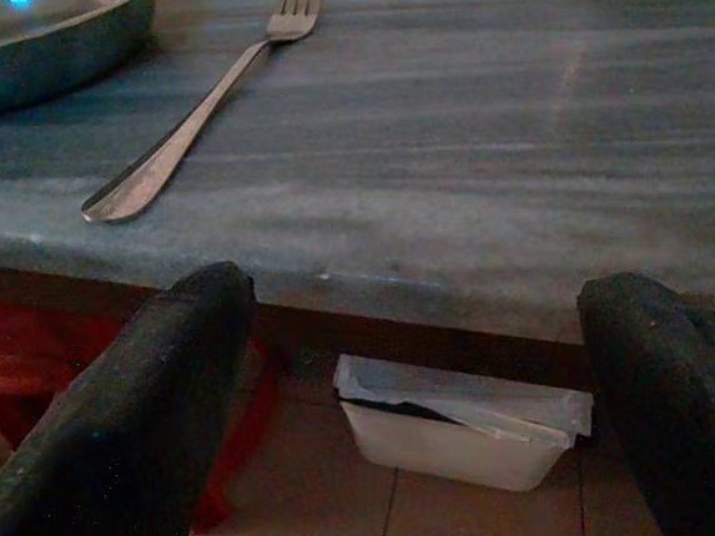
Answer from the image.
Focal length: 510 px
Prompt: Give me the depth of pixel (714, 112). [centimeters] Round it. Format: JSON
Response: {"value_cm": 15}

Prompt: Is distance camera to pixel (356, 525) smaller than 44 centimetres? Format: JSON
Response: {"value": false}

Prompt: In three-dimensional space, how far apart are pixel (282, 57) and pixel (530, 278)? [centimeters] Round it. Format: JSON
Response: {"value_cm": 14}

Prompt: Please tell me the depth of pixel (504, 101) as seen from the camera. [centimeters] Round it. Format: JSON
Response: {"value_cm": 17}

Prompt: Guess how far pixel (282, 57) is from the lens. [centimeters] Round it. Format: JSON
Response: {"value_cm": 20}

